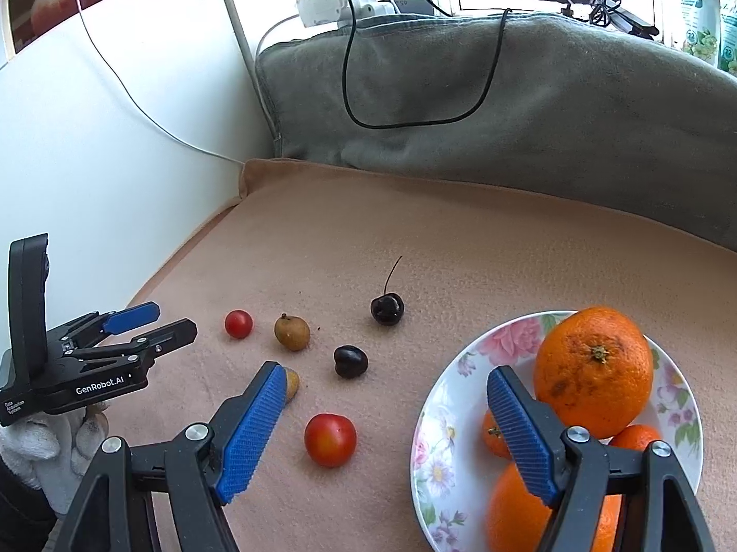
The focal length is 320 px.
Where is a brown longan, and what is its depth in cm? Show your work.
Pixel: (291, 332)
Edge pixels: (273, 328), (310, 338)
Apparent size = √((310 − 273)² + (338 − 328)²) = 38 px
Physical size ≈ 3.0 cm
Depth = focal length × physical size ÷ apparent size = 320 × 3.0 ÷ 38 = 25.3 cm
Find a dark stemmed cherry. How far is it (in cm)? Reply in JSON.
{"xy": [387, 308], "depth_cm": 23.8}
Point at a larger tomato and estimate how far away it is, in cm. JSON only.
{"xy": [330, 439], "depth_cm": 16.7}
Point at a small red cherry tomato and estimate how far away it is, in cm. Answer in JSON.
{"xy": [239, 324], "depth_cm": 26.1}
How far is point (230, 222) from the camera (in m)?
0.409
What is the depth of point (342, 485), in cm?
16.7
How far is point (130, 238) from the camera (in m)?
0.314
